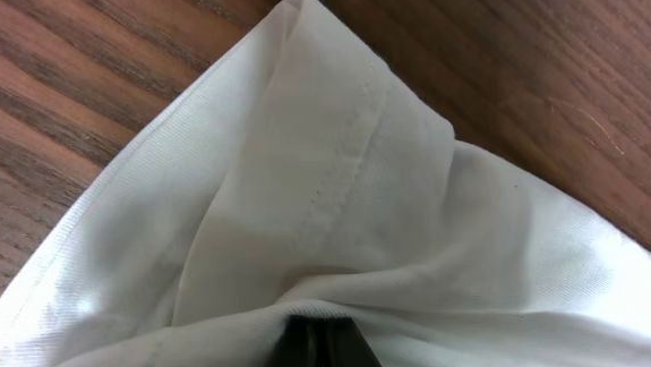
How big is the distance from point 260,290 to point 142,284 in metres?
0.028

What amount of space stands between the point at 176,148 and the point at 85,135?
0.065 ft

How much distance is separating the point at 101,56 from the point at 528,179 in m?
0.116

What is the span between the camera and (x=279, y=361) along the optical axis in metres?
0.063

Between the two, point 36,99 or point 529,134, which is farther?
point 529,134

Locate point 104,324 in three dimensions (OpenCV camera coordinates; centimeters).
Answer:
(-5.3, 3.4, 8.5)

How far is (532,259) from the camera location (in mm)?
109

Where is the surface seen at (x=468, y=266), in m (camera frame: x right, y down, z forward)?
(0.040, 0.023, 0.103)

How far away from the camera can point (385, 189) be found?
0.097 metres

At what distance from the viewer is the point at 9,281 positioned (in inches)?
3.18

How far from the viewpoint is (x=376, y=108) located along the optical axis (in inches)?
3.74

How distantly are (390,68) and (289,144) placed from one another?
3.4cm

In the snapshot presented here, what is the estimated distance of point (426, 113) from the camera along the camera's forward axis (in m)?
0.099

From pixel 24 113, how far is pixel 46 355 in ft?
0.181

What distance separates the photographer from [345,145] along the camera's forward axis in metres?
0.094

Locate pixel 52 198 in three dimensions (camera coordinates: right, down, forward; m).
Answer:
(-0.062, 0.003, 0.082)

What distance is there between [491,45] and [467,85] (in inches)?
0.53

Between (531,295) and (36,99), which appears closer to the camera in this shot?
(36,99)

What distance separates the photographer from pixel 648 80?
118mm

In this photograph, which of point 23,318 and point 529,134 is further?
point 529,134

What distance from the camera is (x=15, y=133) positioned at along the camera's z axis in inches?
3.11
